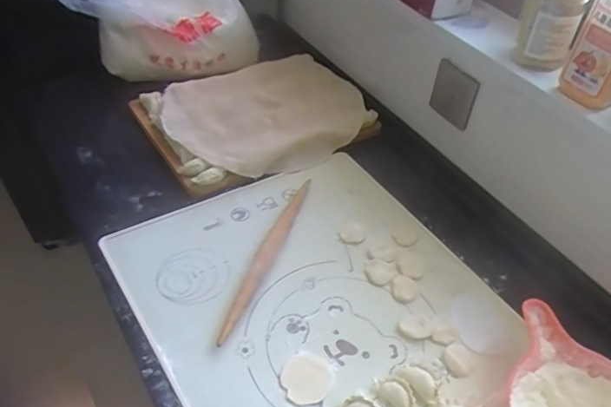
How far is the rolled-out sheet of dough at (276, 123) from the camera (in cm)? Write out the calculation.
Endpoints: (173, 139), (362, 93)
Physical size ~ 36.5 cm
Size in pixels = sqrt((362 - 173)**2 + (139 - 93)**2) = 195 px
Focal length ~ 500 px
Distance = focal length * physical size / size in pixels = 500 * 36.5 / 195 = 93.6 cm
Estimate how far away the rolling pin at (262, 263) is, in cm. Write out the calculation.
Endpoints: (307, 180), (216, 345)
Physical size ~ 27.7 cm
Size in pixels = sqrt((307 - 216)**2 + (345 - 180)**2) = 188 px
Distance = focal length * physical size / size in pixels = 500 * 27.7 / 188 = 73.7 cm
